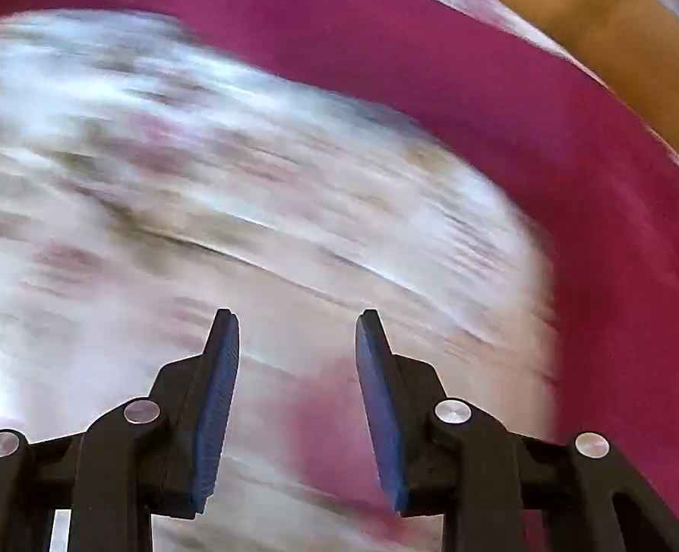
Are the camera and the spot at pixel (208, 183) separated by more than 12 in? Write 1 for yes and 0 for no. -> 0
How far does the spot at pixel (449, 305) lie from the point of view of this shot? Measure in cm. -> 19 cm
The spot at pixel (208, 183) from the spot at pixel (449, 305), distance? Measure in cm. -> 11 cm
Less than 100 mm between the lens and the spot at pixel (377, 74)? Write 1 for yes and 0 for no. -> 0
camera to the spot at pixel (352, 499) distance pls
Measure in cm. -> 14 cm
